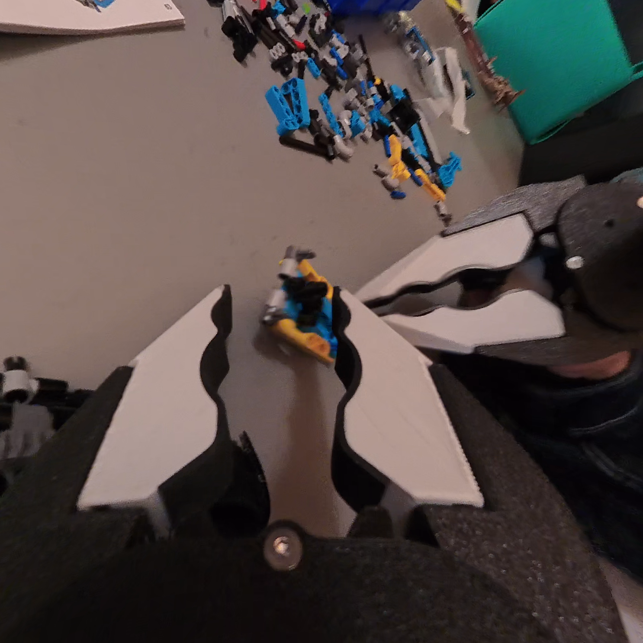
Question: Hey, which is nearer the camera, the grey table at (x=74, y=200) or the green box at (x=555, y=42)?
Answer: The grey table.

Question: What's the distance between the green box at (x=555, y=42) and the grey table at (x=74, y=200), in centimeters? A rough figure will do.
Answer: 136 centimetres.

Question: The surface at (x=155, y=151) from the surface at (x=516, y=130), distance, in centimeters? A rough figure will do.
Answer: 129 centimetres.

